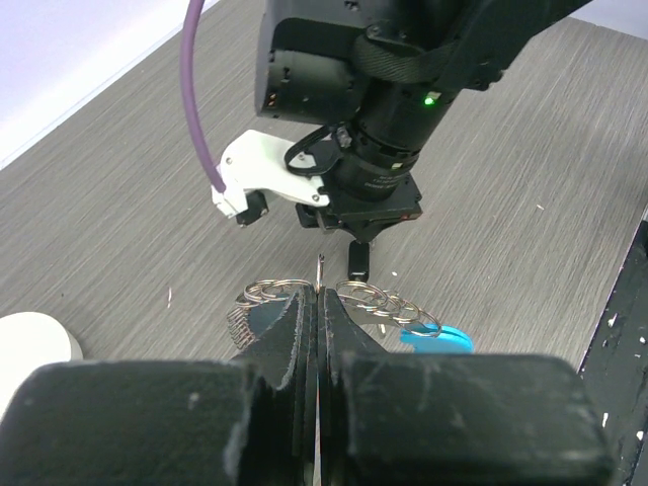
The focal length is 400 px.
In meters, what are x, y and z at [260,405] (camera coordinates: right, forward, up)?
(-0.006, 0.039, -0.016)

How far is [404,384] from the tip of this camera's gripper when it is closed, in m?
0.117

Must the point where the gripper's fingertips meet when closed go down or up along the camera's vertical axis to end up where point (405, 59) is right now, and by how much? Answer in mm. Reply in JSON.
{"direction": "up", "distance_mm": 110}

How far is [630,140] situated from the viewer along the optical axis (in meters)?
0.480

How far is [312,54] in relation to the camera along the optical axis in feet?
0.653

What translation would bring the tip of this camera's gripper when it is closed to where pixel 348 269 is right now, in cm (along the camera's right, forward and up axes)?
(2.8, 26.4, -0.7)

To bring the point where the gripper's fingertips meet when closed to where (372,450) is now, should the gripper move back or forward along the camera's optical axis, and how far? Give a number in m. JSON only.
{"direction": "back", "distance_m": 0.119}

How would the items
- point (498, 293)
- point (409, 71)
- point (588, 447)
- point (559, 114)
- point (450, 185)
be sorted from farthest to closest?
point (559, 114) > point (450, 185) > point (498, 293) > point (409, 71) > point (588, 447)

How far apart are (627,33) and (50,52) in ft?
2.664

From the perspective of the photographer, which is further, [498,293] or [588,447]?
[498,293]

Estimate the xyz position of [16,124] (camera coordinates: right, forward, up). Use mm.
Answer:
(-424, 541, 167)

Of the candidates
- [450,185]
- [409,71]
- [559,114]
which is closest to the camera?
[409,71]

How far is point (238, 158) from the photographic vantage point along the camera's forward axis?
0.274 meters

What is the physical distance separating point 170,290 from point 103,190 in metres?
0.175

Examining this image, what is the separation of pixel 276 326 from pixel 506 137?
0.485 meters

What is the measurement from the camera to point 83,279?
1.432ft

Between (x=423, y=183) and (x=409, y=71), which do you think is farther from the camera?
(x=423, y=183)

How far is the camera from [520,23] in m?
0.168

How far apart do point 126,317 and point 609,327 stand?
480 mm

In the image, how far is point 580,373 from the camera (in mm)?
358

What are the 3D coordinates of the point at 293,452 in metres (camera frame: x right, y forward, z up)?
(-0.005, 0.061, -0.032)

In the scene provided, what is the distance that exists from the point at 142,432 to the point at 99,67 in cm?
70.9

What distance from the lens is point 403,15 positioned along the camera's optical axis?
0.197 meters

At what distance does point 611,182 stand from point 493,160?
132 mm

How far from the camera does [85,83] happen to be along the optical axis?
58.6cm

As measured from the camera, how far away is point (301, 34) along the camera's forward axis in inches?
7.43

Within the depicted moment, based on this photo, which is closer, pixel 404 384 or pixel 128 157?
pixel 404 384
